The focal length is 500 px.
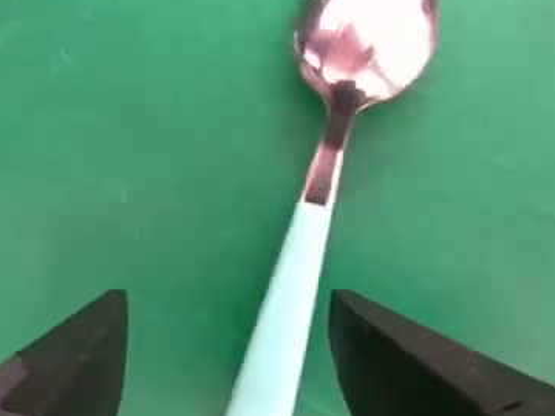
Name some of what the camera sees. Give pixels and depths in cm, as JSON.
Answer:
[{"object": "teal-handled spoon", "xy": [320, 249], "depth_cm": 14.7}]

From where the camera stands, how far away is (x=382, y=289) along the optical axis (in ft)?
0.510

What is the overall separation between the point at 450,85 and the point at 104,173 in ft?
0.360

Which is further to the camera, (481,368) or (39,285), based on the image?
(39,285)

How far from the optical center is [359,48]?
149 mm

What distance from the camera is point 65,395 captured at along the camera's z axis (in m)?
0.060

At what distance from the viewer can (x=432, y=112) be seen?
0.160 m

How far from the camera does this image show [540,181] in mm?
159

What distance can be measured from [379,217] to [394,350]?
78mm

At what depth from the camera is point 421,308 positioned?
0.155 metres

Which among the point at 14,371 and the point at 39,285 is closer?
the point at 14,371

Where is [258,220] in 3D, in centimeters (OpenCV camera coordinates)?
(-0.6, 0.4, 15.7)

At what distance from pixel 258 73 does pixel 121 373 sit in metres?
0.103

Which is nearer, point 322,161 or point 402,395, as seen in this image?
point 402,395

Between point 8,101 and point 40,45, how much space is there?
2.2 cm

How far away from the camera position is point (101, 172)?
0.157 m

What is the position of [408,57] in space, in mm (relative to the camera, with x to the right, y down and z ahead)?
(36, -42, 151)

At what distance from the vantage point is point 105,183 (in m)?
0.157
